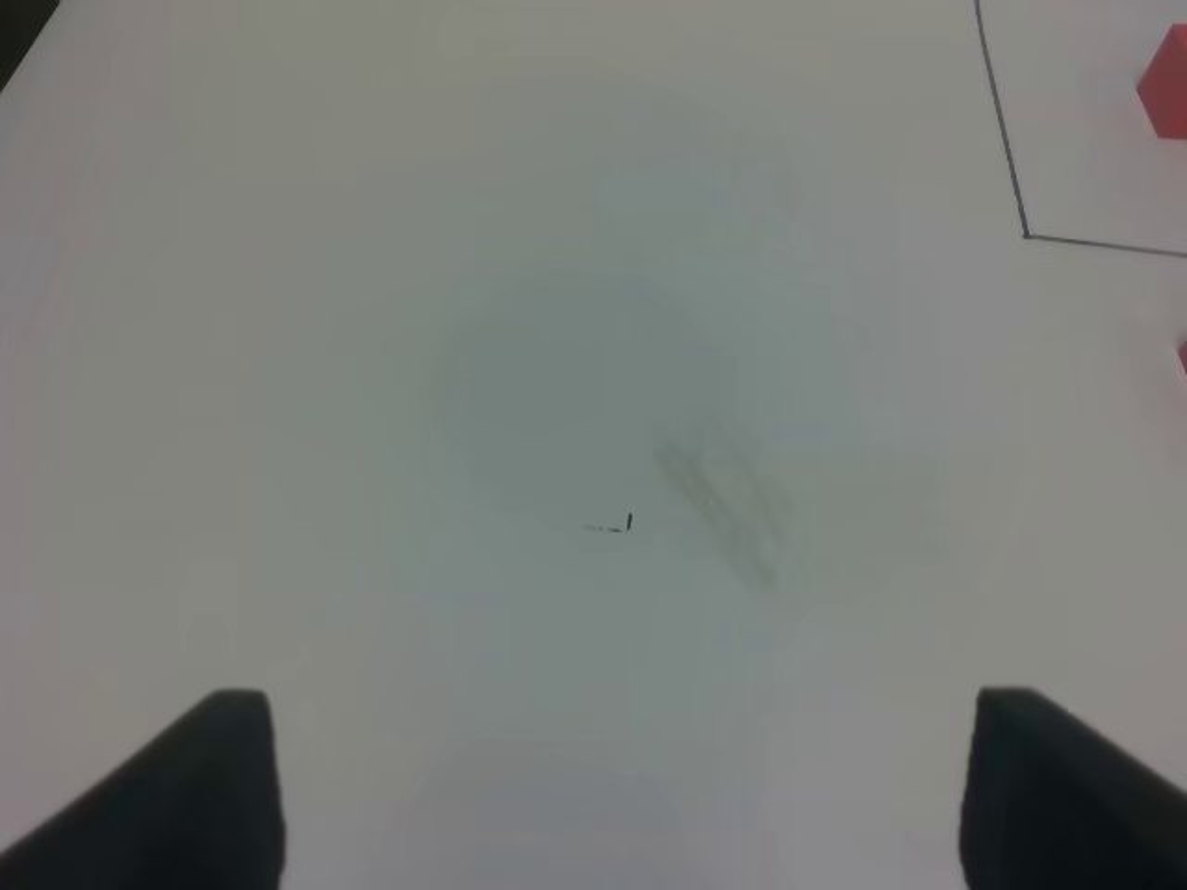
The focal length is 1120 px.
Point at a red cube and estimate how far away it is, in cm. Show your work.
Position in the image: (1163, 82)
Edge pixels: (1161, 45), (1161, 136)
Size in the image = 136 − 45 = 91 px
Actual size ≈ 5.0 cm
Depth = focal length × actual size / size in the image = 1120 × 5.0 / 91 = 61.5 cm
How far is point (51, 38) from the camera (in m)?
0.58
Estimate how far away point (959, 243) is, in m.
0.54
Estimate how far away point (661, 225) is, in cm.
52.7
